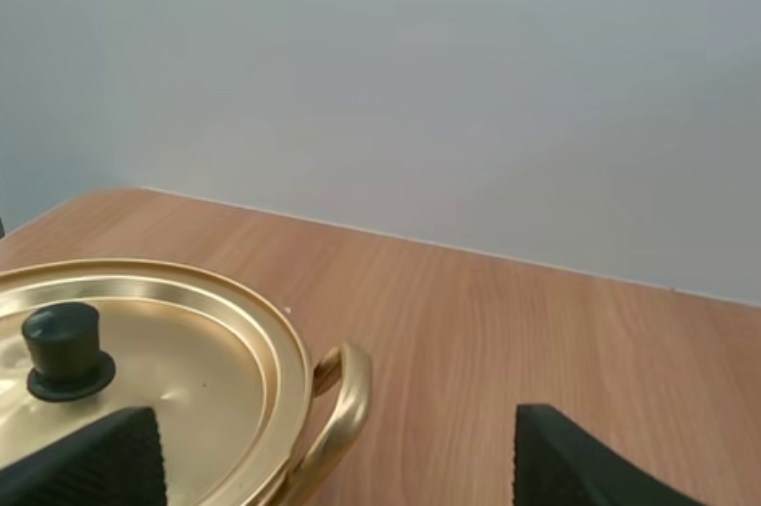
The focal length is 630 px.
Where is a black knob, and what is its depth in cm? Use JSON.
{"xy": [72, 370], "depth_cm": 21.3}
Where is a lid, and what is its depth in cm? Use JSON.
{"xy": [197, 347], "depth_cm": 24.5}
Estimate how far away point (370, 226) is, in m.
0.510
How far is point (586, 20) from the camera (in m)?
0.404
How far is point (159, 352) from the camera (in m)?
0.240
